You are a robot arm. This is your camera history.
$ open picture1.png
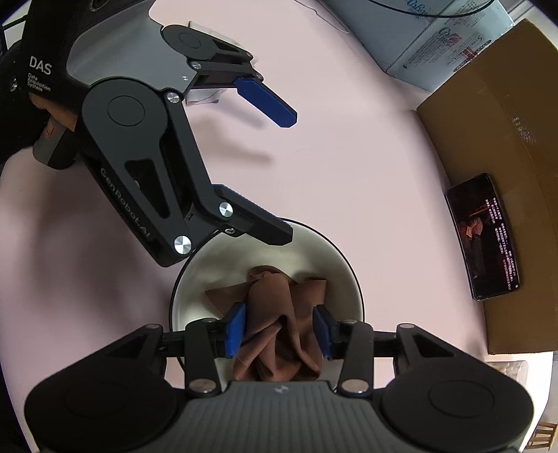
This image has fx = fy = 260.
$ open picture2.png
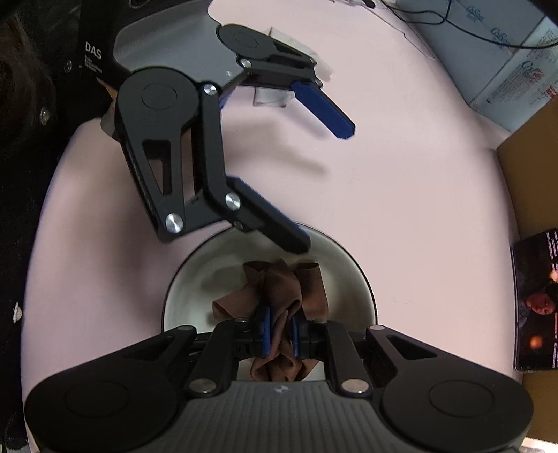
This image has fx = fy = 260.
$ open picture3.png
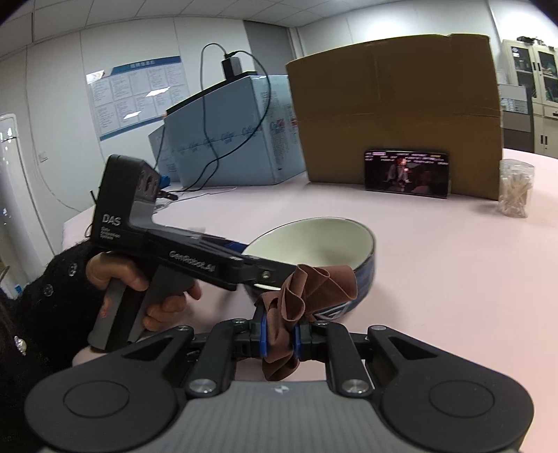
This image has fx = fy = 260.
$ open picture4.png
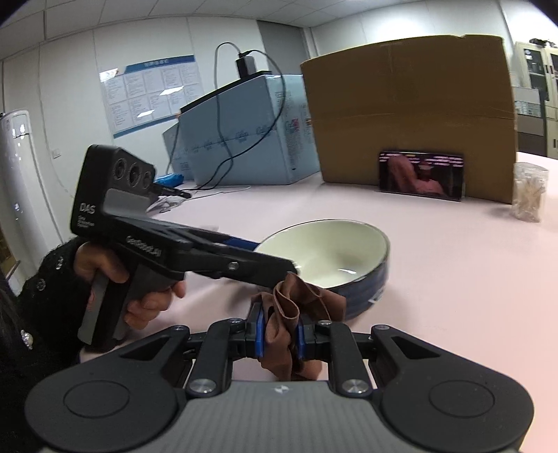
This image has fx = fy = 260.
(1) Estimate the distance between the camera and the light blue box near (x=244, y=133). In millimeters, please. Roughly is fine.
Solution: 659 mm
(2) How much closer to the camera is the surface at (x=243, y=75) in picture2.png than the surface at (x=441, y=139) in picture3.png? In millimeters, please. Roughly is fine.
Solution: 244 mm
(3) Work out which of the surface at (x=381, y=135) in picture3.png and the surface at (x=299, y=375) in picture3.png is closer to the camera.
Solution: The surface at (x=299, y=375) in picture3.png
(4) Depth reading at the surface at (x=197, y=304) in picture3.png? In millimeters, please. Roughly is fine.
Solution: 269 mm
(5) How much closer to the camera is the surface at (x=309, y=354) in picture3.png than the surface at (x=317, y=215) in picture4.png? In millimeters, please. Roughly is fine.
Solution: 344 mm
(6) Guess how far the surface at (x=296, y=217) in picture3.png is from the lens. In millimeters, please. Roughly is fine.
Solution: 434 mm
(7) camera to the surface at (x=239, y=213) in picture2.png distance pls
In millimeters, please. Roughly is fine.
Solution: 110 mm
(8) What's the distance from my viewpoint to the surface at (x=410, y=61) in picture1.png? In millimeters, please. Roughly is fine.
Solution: 359 mm
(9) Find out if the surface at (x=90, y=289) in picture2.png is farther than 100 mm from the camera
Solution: Yes
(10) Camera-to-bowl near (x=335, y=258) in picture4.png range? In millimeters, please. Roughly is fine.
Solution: 257 mm
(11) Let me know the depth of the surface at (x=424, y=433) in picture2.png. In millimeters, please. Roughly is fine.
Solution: 37 mm
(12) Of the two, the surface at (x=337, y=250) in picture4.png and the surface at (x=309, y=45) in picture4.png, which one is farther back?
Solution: The surface at (x=309, y=45) in picture4.png
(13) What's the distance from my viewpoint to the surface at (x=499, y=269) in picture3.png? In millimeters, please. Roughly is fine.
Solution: 207 mm
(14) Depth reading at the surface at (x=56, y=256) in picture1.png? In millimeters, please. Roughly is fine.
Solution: 142 mm
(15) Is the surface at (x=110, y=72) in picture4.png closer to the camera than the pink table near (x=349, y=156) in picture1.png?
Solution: No
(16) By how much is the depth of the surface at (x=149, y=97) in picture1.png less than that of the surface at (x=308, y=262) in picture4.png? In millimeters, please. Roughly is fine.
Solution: 180 mm
